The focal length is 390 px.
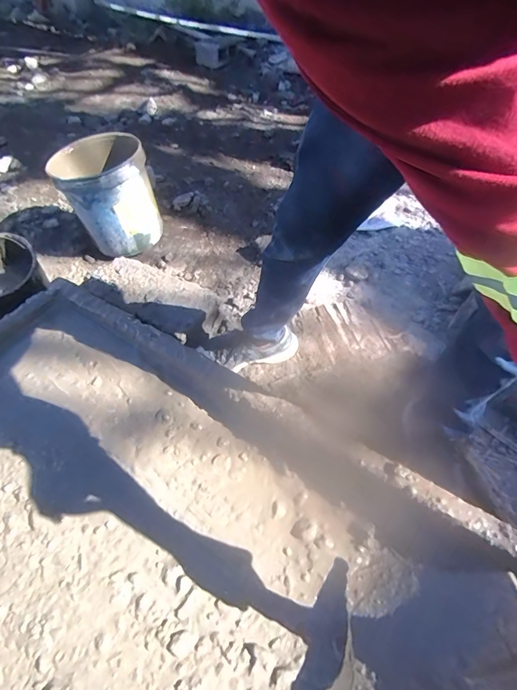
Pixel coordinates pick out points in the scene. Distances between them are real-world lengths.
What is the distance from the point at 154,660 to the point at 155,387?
0.51 metres

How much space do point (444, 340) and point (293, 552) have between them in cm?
76.4

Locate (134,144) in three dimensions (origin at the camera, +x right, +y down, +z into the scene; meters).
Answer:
(-0.417, -0.675, 1.313)

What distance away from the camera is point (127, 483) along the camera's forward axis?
807 millimetres

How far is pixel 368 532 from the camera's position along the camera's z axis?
739mm

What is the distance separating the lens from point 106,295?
1.19 meters

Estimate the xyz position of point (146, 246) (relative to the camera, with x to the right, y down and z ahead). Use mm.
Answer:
(-430, -377, 1491)

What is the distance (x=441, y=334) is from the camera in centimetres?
117.7

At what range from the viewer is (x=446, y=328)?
3.877 ft

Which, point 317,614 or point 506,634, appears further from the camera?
point 317,614

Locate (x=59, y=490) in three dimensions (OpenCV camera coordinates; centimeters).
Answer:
(-39.5, 28.8, 77.4)

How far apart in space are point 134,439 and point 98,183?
33.58 inches

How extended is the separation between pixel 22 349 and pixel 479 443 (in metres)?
1.19

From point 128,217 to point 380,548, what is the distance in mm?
1251

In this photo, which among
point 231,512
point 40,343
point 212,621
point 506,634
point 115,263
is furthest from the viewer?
point 115,263

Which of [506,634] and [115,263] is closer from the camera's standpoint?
[506,634]

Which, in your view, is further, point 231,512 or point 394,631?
point 231,512

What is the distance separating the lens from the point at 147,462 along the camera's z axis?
823 millimetres

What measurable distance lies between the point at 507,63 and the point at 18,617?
91.4cm

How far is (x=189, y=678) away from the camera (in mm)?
608

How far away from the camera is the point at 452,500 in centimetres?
65.8

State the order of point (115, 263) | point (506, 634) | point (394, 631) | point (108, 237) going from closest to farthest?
point (506, 634), point (394, 631), point (115, 263), point (108, 237)

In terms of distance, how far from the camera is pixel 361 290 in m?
1.33
